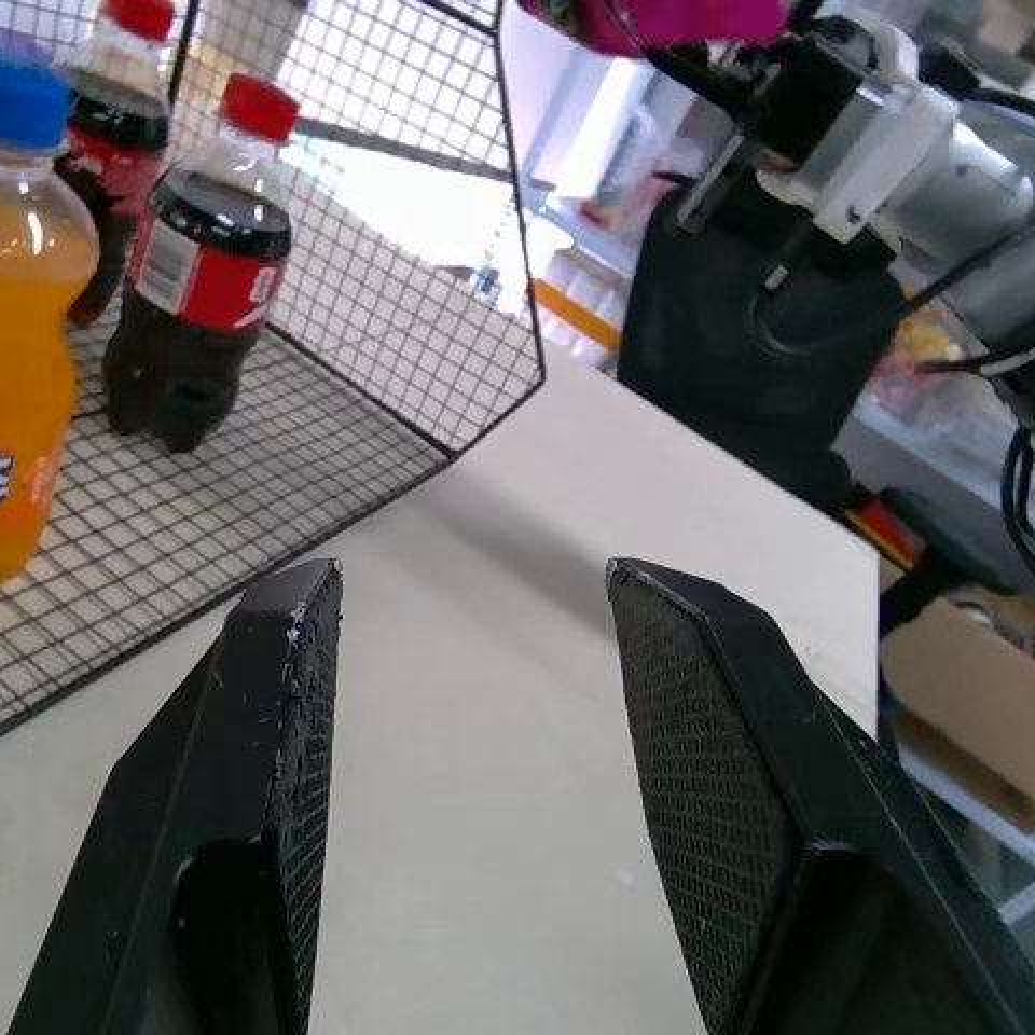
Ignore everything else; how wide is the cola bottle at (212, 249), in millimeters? It measures about 57 mm.
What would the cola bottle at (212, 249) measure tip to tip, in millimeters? I'd put the cola bottle at (212, 249) at 146 mm.
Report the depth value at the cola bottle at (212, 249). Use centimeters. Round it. Its depth is about 32 cm.
